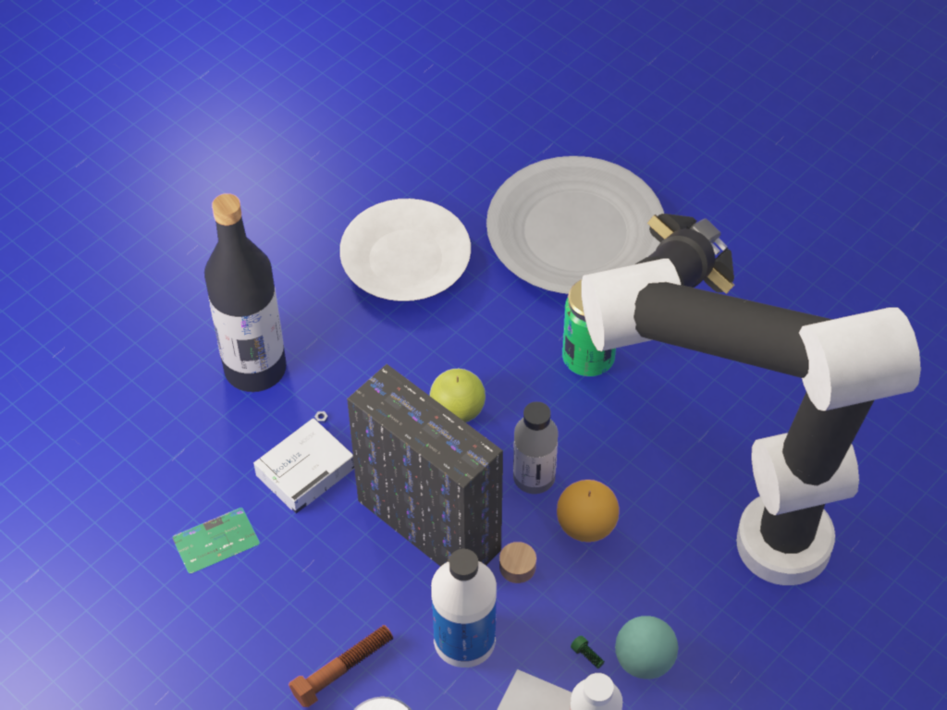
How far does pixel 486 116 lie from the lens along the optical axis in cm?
240.2

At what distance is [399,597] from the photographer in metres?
1.981

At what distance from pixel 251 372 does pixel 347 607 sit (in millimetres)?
316

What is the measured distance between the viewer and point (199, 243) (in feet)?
7.465

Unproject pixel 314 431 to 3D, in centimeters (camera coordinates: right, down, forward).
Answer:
(-18.4, 8.8, 207.5)

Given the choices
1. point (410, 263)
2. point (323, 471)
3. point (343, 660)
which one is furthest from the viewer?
point (410, 263)

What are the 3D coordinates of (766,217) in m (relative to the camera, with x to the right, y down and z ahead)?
(0.375, -0.176, 2.297)

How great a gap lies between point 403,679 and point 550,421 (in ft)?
1.062

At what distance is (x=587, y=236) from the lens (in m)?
2.275

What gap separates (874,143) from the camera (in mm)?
2370

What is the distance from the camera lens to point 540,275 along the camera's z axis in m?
2.227

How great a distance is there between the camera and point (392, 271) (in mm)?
2243

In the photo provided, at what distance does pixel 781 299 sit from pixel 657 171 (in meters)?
0.253

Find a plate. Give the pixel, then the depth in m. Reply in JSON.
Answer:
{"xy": [405, 250], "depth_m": 2.263}

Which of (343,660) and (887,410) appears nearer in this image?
(343,660)

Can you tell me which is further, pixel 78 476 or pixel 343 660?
pixel 78 476

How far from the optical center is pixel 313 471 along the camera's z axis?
2.043 metres

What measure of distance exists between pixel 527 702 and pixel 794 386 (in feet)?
1.715

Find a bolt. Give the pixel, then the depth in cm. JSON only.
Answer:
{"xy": [338, 667], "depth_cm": 190.5}
